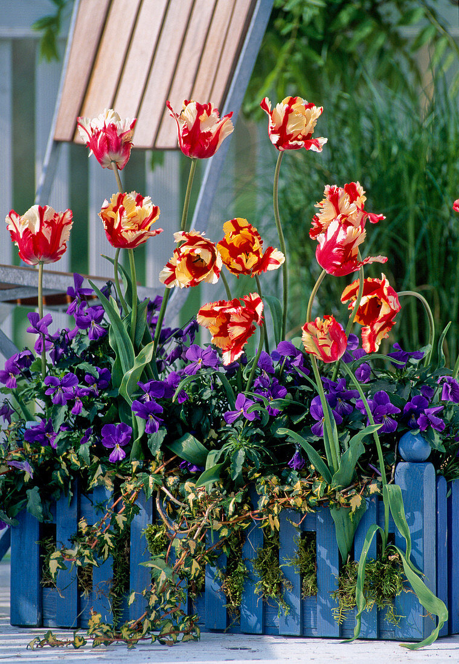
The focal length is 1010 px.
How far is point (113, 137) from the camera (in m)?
1.10
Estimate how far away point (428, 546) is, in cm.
109.0
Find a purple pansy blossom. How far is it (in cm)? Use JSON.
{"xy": [380, 411], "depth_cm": 111.1}
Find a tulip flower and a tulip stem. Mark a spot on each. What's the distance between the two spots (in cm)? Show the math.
Tulip flower: pixel (373, 310), depth ≈ 114.5 cm
Tulip stem: pixel (281, 244), depth ≈ 113.9 cm
Offset in the image plane ≈ 12.8 cm
Depth offset = 114.5 - 113.9 = 0.6 cm
Distance = sqrt(offset in the image plane^2 + depth offset^2) = sqrt(12.8^2 + 0.6^2) = 12.8 cm
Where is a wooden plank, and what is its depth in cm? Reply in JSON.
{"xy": [420, 542], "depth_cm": 108.5}
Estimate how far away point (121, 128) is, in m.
1.10
